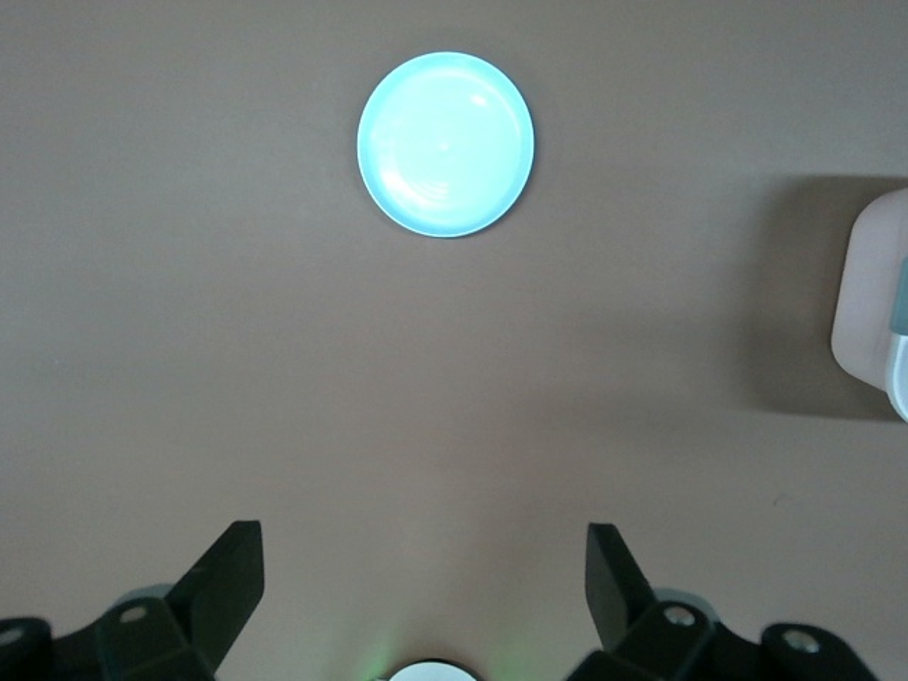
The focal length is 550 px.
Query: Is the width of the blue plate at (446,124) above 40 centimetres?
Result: No.
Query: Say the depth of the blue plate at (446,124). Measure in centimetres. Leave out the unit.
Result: 57.9
